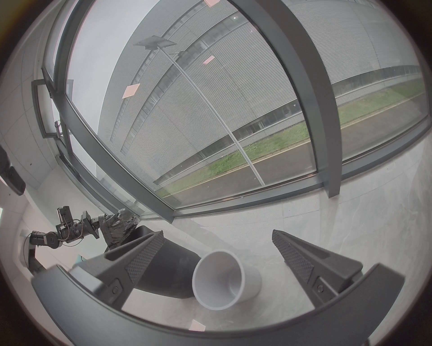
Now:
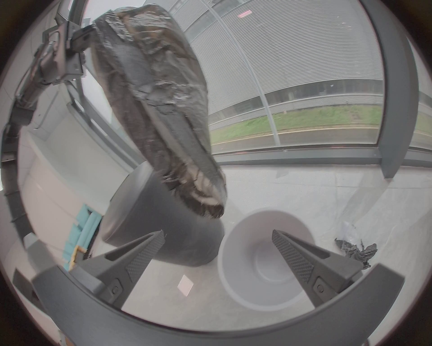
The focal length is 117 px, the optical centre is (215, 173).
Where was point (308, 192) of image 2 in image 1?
[261, 227]
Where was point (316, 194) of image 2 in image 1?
[267, 228]
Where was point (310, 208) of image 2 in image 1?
[263, 239]
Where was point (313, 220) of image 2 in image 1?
[266, 248]
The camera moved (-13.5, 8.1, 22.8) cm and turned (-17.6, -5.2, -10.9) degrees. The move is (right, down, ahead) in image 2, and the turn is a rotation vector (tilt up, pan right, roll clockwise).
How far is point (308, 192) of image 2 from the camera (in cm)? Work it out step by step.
Same point in image 1: (261, 227)
Lens distortion: too large to triangulate
Depth by eye ≈ 43.2 cm
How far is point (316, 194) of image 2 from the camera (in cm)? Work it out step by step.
Same point in image 1: (267, 228)
Lens distortion: too large to triangulate
Depth by eye ≈ 40.5 cm
